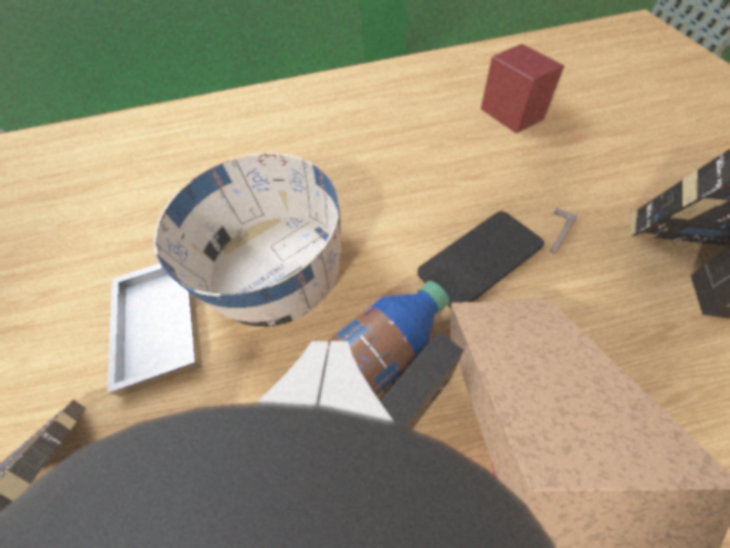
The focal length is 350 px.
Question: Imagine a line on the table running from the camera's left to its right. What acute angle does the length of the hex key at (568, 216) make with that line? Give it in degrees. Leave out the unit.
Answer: 53

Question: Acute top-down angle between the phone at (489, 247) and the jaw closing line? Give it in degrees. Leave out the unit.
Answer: 36

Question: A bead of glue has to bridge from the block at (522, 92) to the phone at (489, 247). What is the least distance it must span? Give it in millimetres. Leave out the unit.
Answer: 158

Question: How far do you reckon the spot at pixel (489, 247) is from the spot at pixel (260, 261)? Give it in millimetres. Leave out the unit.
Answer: 268

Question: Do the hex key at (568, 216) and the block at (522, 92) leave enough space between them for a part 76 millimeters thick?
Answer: Yes.

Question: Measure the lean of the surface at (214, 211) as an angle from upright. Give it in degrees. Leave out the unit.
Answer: 8

